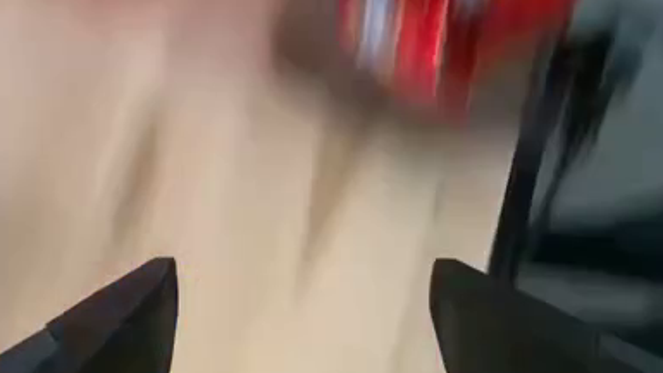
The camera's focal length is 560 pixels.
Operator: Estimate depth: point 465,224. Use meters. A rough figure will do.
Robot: 0.35
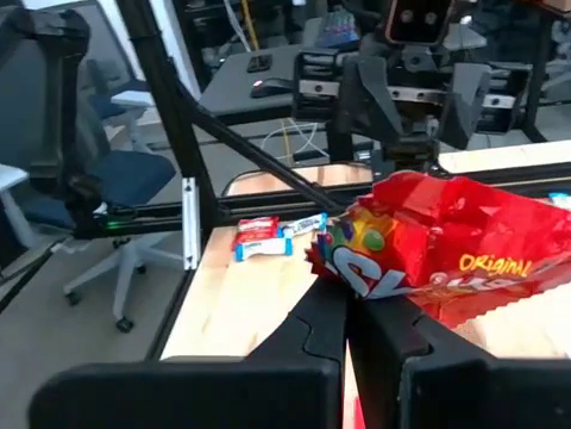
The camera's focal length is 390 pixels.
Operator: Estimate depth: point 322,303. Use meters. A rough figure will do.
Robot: 0.08
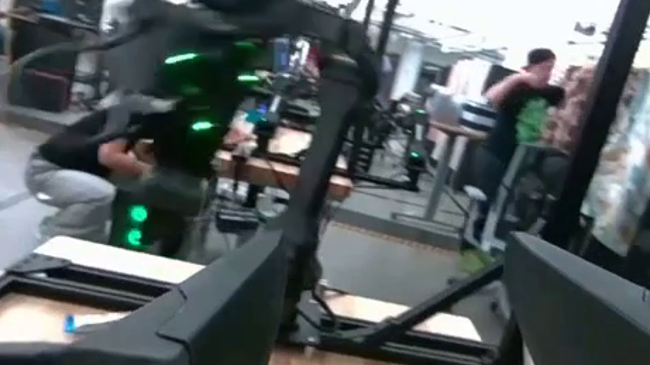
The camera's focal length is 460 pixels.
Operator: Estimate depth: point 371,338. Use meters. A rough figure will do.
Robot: 0.67
